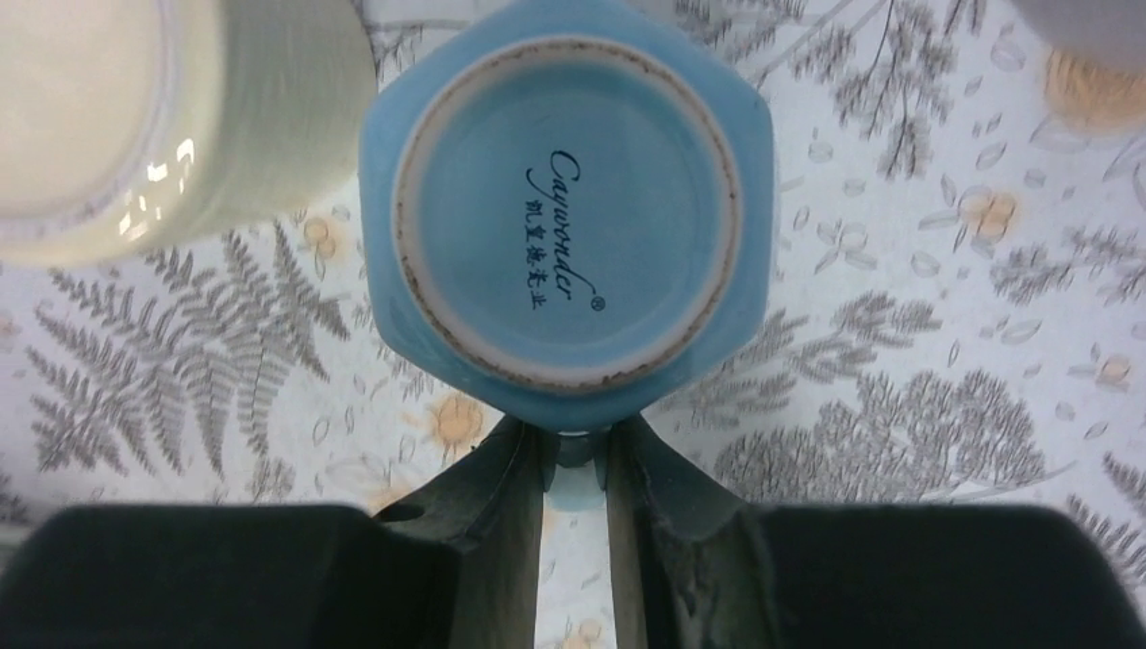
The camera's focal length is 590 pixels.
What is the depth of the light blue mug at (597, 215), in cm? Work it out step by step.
Physical span ≈ 6.3 cm
Edges: (362, 215), (770, 215)
Span in pixels = 770 − 362 = 408 px
Distance = focal length × physical span / span in pixels = 590 × 6.3 / 408 = 9.1 cm
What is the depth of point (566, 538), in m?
0.224
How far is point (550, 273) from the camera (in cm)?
9.2
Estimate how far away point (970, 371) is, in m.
0.191
